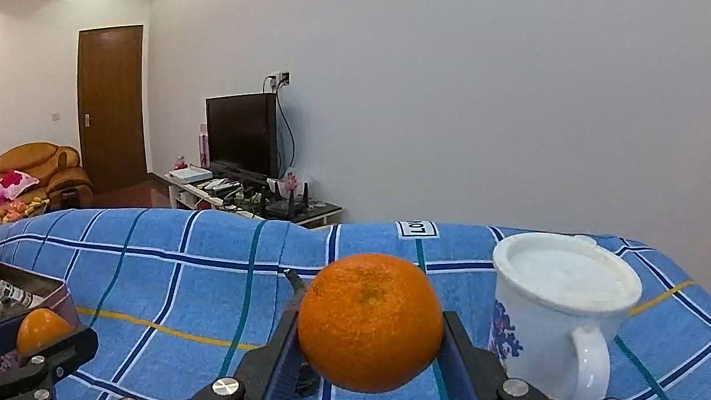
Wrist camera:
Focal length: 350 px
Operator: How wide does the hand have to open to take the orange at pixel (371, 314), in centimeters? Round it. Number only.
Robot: 4
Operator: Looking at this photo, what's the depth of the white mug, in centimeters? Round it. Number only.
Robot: 16
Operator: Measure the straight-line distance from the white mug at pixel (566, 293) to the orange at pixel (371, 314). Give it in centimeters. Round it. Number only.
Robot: 12
